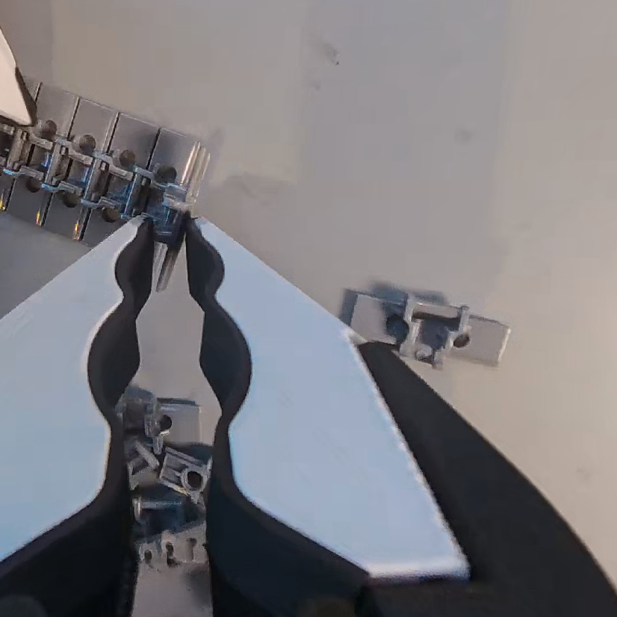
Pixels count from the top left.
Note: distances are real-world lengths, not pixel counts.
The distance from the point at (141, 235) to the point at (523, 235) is 96 millimeters.
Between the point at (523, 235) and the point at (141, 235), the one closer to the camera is the point at (141, 235).
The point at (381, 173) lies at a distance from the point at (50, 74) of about 93 millimeters.
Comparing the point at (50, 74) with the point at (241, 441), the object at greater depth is the point at (50, 74).
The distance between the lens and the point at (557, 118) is 157 millimeters.
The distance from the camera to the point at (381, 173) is 159 millimeters.
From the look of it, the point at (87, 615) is 182 millimeters from the camera.
